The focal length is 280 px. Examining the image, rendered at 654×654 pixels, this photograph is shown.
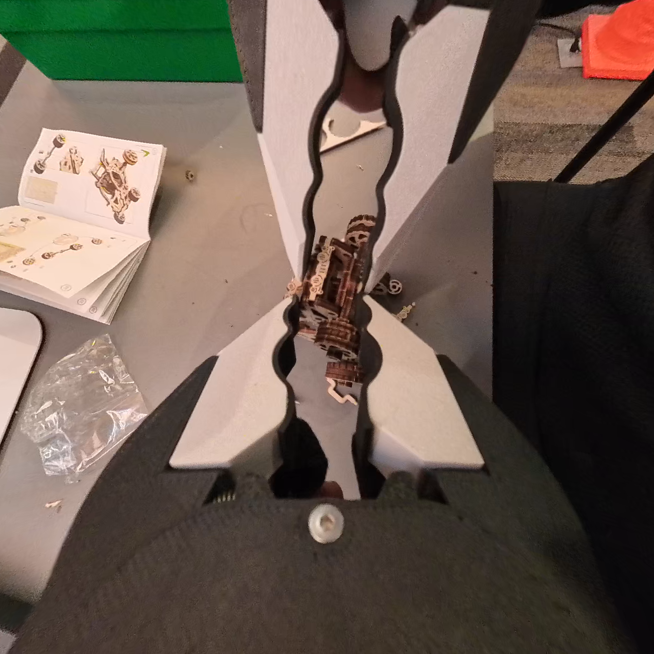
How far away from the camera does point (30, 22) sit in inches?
11.25

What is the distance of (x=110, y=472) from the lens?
0.199ft

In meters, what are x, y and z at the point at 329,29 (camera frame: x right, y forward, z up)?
(0.001, 0.091, 0.096)

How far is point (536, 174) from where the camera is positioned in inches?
39.69

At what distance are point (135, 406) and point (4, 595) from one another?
6.07 inches

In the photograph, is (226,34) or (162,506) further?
(226,34)

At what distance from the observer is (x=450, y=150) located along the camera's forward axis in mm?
103

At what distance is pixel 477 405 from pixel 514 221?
0.811ft

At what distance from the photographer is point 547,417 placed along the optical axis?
0.652 feet

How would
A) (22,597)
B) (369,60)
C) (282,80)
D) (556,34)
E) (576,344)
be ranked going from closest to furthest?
1. (282,80)
2. (369,60)
3. (576,344)
4. (22,597)
5. (556,34)

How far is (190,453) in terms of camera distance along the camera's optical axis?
0.211 ft

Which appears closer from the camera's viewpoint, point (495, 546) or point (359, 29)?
point (495, 546)

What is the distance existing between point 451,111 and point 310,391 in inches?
7.40

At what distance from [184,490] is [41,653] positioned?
0.024 metres

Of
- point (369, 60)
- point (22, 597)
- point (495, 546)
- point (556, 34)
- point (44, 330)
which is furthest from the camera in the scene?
point (556, 34)

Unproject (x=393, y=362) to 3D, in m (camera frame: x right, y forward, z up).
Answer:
(0.021, 0.090, -0.011)

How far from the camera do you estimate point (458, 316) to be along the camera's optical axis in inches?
9.00

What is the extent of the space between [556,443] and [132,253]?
37.4cm

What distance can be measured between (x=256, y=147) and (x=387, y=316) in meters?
0.273

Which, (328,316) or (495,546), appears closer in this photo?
(495,546)

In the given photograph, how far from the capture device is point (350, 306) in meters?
0.138

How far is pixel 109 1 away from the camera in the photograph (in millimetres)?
257

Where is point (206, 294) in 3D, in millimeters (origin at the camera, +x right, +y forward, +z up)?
(-109, 256, 29)
